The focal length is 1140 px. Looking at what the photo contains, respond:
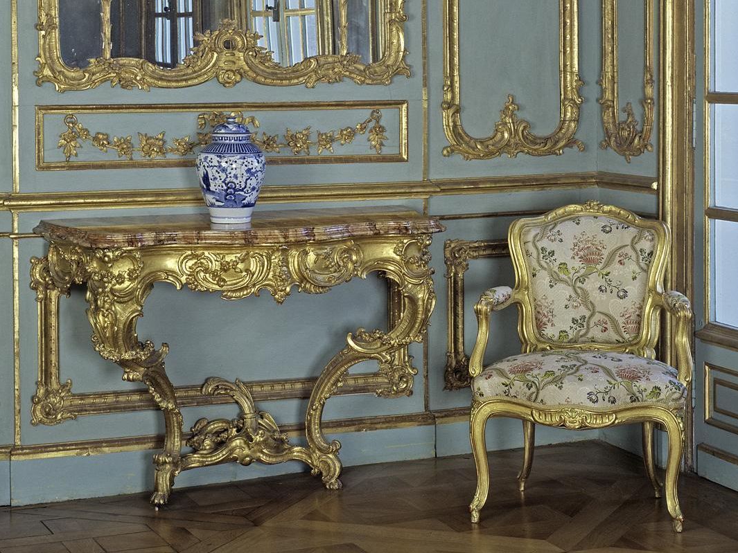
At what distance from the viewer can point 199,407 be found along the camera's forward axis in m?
4.16

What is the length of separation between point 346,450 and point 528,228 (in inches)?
43.2

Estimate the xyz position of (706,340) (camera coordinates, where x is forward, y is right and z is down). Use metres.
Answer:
(4.12, 1.23, 0.23)

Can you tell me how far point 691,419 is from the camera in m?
4.21

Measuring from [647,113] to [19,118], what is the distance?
2272 millimetres

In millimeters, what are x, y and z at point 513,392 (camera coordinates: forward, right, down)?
(3614, 460, 370)

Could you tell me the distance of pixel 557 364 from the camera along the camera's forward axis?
3.65m

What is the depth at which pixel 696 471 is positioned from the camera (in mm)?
4198

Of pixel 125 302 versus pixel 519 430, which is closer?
pixel 125 302

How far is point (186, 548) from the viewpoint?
3493 millimetres

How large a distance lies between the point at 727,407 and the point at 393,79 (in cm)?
170

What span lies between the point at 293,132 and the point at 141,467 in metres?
1.32

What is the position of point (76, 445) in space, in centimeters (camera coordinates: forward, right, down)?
(401, -103, 59)

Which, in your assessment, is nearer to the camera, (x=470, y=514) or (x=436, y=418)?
(x=470, y=514)

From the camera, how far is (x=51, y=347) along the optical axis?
3952 millimetres

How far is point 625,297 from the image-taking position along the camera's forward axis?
396 centimetres

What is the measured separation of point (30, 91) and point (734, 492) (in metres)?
2.79

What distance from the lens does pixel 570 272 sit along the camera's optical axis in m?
4.02

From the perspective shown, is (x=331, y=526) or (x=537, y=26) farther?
(x=537, y=26)

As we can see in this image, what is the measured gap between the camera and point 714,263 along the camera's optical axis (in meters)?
4.12

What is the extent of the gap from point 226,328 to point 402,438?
2.69ft
